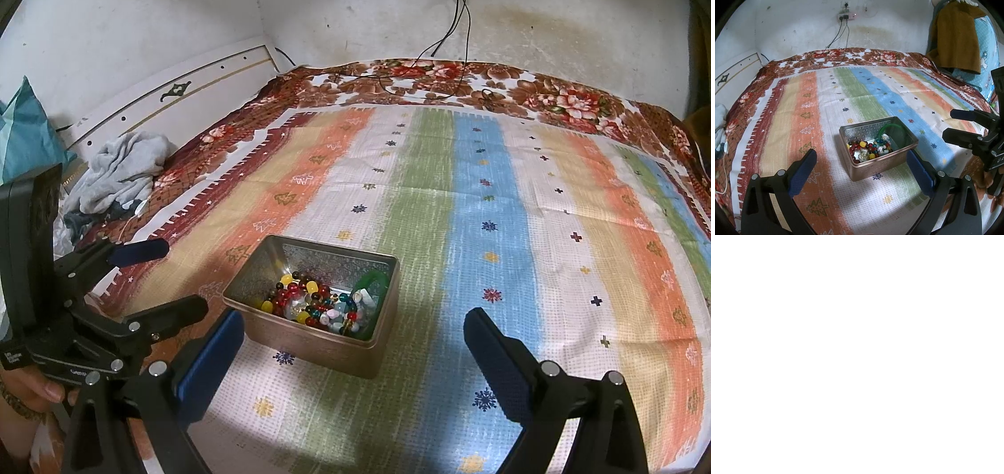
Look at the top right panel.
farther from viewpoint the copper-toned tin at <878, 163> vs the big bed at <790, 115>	the big bed
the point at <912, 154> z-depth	98 mm
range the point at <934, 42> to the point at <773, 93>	1830 mm
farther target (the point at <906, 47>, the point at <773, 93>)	the point at <906, 47>
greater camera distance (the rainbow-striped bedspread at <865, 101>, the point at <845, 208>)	the rainbow-striped bedspread at <865, 101>
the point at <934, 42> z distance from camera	1004 mm
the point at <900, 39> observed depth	1045 mm
